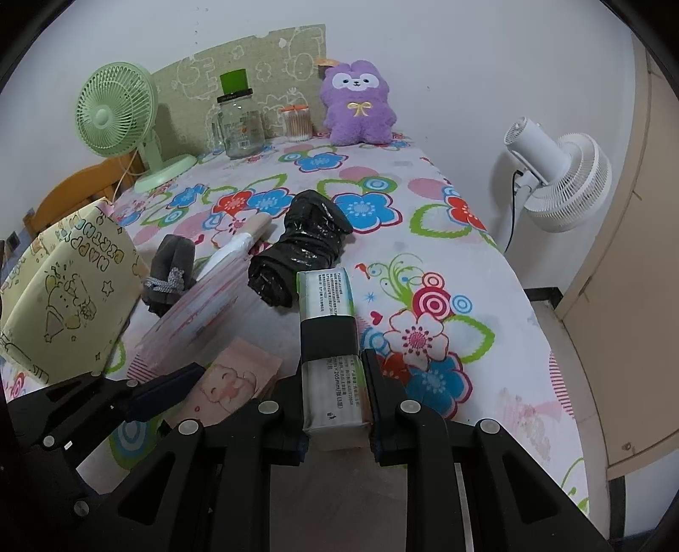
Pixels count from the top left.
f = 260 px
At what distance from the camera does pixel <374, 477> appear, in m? The depth is 0.101 metres.
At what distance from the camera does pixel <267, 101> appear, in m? The depth is 0.478 metres.
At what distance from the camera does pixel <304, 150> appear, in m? The depth is 0.431 metres.
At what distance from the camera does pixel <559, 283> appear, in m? The depth is 0.909 metres.
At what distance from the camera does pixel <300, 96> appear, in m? The depth is 0.474 metres.
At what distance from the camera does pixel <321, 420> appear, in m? The depth is 0.074 metres.
